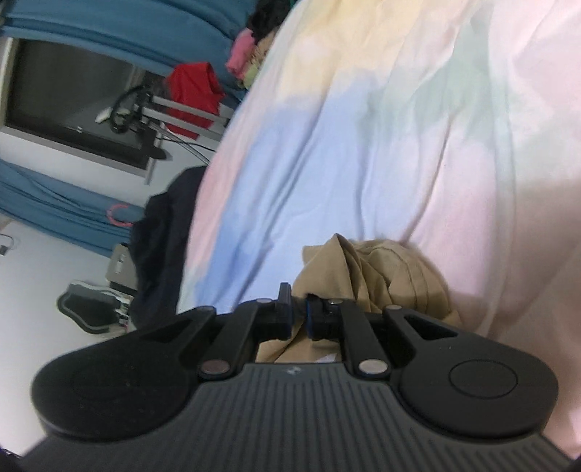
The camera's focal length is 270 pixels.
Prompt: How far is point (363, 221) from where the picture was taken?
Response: Approximately 17.7 cm

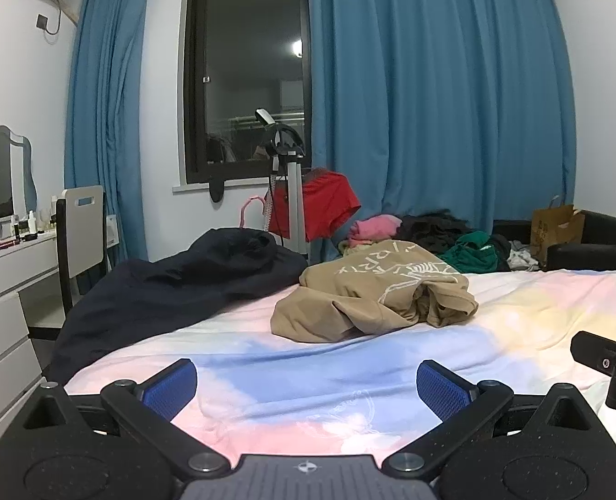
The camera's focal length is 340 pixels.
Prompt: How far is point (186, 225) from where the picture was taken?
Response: Approximately 215.0 cm

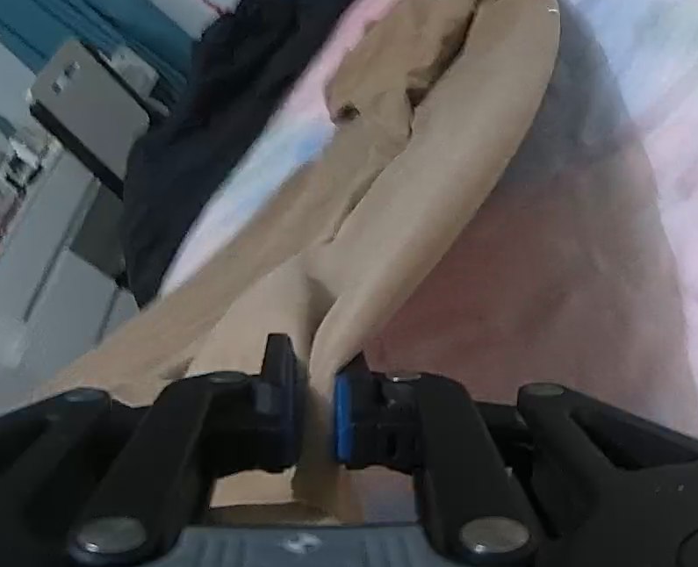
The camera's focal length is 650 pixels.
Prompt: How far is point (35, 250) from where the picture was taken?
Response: Approximately 160.4 cm

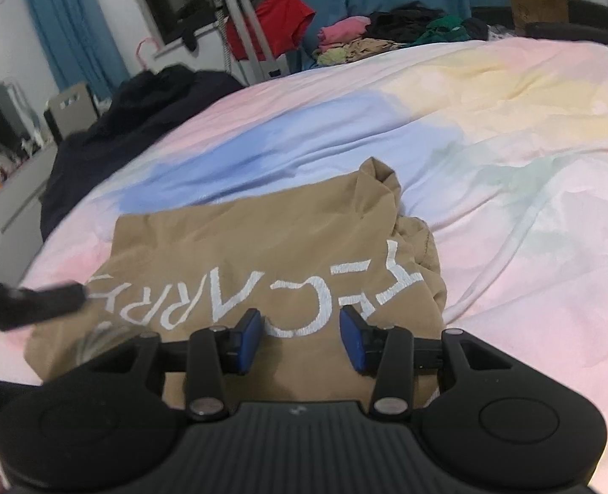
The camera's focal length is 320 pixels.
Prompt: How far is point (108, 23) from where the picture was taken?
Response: Approximately 146.7 cm

